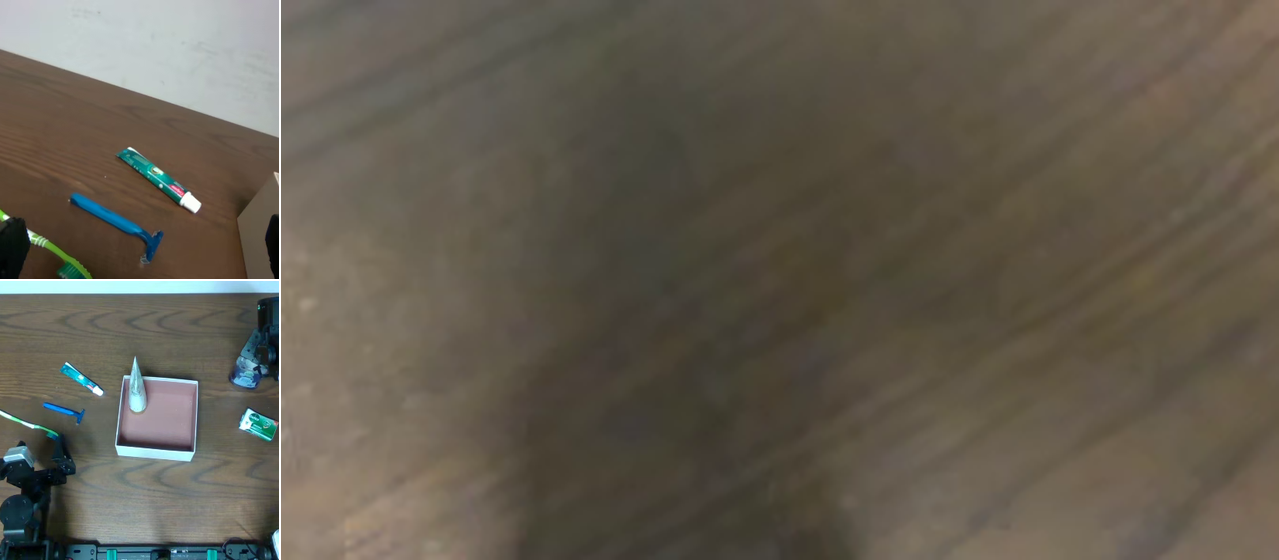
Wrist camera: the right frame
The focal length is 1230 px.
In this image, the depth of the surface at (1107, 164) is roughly 27 cm.
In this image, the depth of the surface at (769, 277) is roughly 26 cm.
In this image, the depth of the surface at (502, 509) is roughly 25 cm.
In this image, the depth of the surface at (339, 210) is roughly 26 cm.
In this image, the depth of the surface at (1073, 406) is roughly 25 cm.
